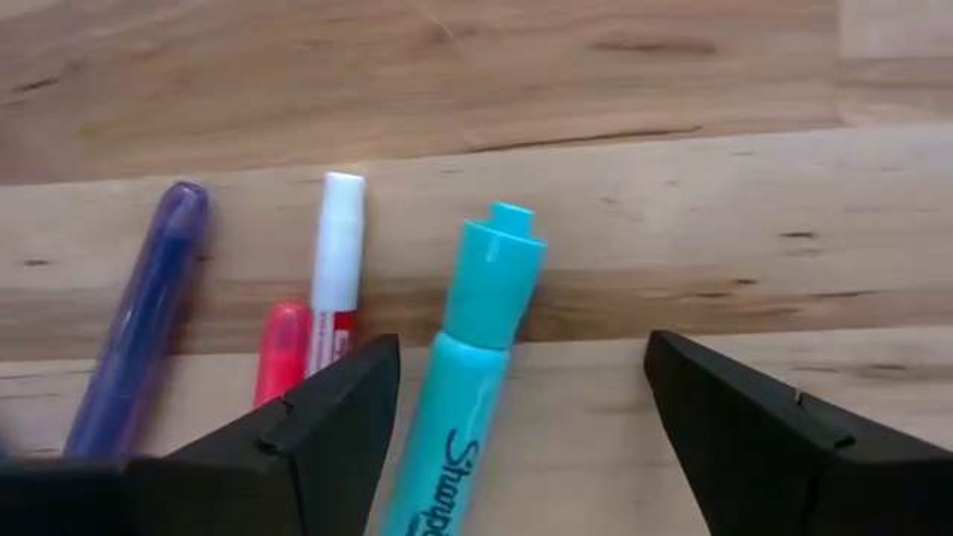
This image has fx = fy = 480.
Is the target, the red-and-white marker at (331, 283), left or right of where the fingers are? Left.
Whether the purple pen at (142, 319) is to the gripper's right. No.
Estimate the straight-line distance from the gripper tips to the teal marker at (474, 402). 0.02 meters.
